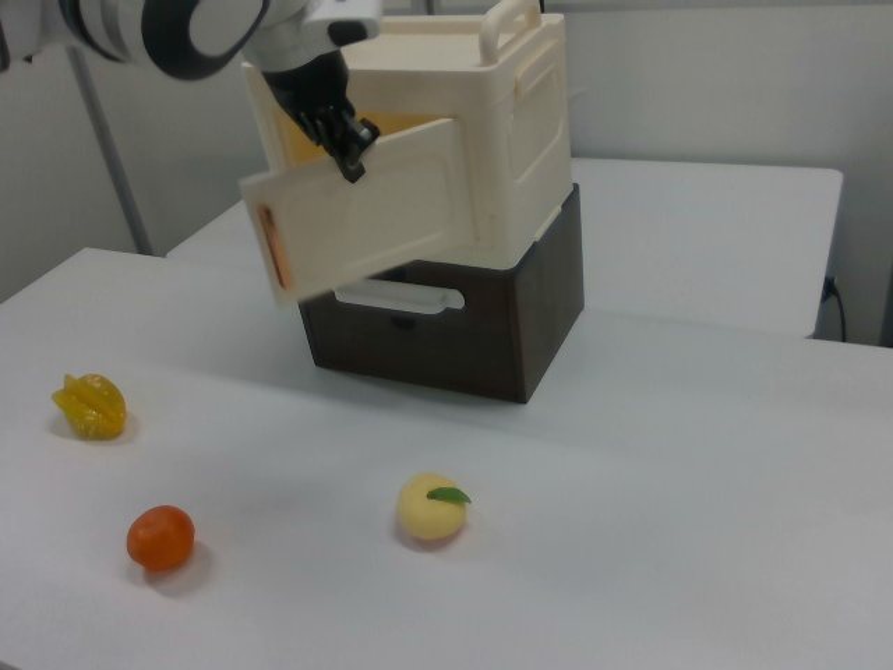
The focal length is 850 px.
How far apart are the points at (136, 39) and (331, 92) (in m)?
0.202
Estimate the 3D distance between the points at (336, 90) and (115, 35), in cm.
20.9
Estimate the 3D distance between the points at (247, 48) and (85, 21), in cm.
13.2
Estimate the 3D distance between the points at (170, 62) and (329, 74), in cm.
17.3
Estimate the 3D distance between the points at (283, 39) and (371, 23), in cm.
7.4
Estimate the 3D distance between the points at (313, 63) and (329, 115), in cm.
6.1
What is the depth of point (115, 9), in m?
0.606
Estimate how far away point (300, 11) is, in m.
0.693
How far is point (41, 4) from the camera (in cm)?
63.9
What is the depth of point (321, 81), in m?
0.757
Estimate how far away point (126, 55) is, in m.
0.636
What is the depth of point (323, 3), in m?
0.707
